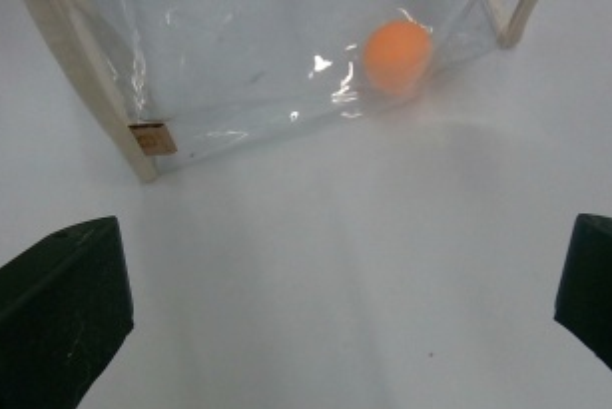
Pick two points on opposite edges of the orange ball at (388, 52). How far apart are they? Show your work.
Physical size ≈ 4.0 cm
Edges: (368, 42), (425, 70)
Size in pixels = √((425 − 368)² + (70 − 42)²) = 64 px
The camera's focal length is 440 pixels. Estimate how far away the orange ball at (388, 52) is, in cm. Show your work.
Distance from the camera = focal length × physical size ÷ size in pixels = 440 × 4.0 ÷ 64 = 27.5 cm
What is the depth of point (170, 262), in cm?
26.5
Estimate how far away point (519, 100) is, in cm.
26.8
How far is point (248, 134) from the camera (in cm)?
27.2
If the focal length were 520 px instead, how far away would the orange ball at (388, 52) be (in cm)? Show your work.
Distance from the camera = focal length × physical size ÷ size in pixels = 520 × 4.0 ÷ 64 = 32.5 cm
